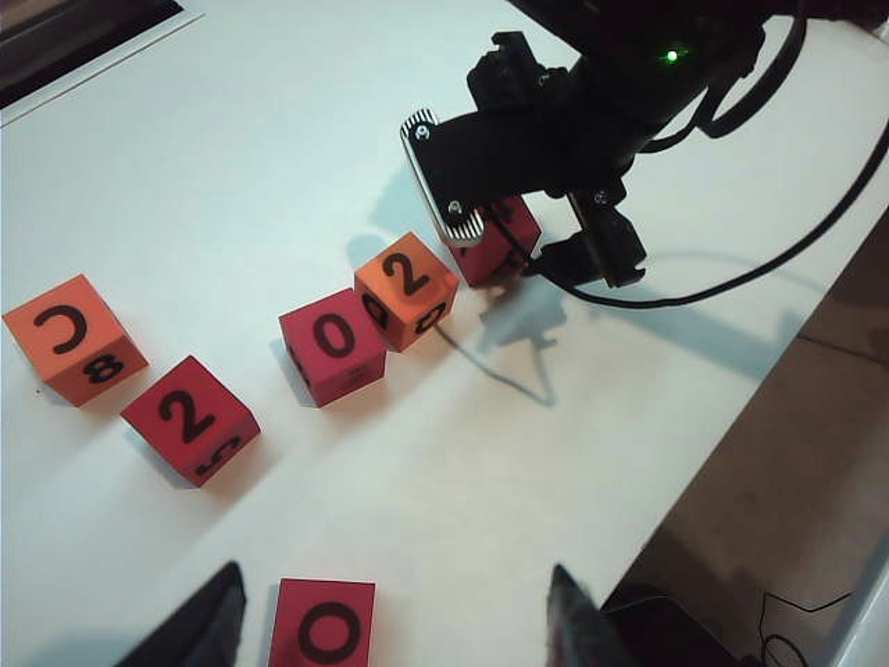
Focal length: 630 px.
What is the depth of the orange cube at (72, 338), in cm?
37.7
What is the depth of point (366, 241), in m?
0.485
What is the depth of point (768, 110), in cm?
60.5
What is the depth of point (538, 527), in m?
0.418
